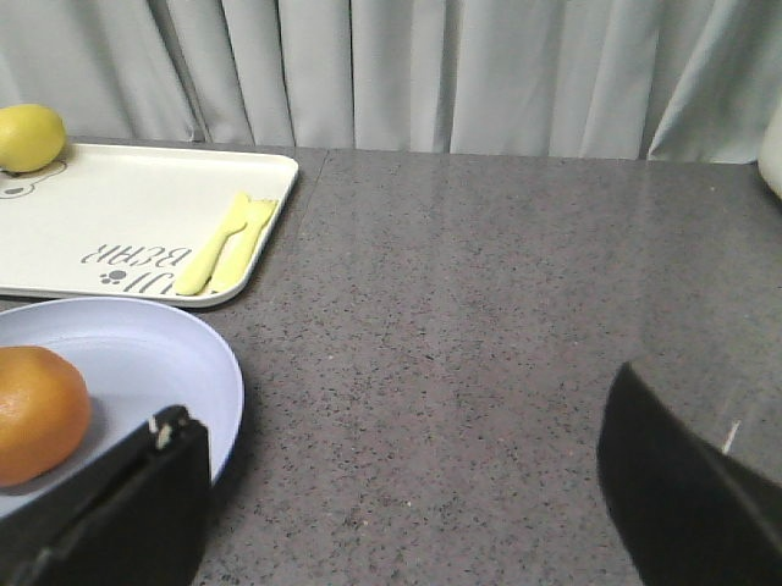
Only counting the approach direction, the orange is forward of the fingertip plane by 0.17 m.
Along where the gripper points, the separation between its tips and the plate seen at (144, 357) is 0.25 m.
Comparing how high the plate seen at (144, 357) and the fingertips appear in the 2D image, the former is higher.
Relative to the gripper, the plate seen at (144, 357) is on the left.
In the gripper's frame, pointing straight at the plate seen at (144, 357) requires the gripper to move down.
